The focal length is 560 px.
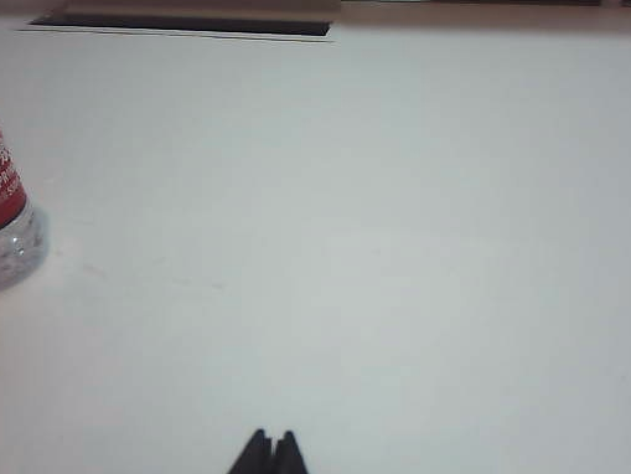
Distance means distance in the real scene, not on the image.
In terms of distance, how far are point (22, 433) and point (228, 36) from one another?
0.509m

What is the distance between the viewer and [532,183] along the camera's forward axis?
1.223 ft

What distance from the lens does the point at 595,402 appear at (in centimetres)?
23.5

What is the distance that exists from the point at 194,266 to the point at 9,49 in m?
0.480

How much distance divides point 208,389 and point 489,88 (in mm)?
376

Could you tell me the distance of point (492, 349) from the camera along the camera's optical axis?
26.0 centimetres

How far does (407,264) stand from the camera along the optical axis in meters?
0.312

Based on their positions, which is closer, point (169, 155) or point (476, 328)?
point (476, 328)

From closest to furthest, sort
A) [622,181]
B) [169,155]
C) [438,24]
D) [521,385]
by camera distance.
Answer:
1. [521,385]
2. [622,181]
3. [169,155]
4. [438,24]

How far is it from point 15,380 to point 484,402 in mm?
208

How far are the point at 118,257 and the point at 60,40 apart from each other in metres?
0.441

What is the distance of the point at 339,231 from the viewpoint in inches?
13.35

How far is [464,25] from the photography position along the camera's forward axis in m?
0.641

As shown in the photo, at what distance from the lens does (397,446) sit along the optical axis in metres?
0.223

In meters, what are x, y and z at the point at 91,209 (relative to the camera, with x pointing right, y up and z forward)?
(-0.146, 0.018, 0.372)

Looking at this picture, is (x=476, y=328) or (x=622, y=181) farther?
(x=622, y=181)

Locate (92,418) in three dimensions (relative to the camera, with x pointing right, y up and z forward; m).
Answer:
(-0.094, -0.076, 0.241)

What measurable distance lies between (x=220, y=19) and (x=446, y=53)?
29.0 centimetres

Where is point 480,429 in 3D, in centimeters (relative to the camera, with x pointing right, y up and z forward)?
(6.7, -7.8, 22.7)

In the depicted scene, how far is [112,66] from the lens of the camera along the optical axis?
58.1cm

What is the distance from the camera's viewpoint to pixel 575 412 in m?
0.231

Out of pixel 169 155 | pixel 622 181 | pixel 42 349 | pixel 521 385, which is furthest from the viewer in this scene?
pixel 169 155

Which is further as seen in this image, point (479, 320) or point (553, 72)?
point (553, 72)
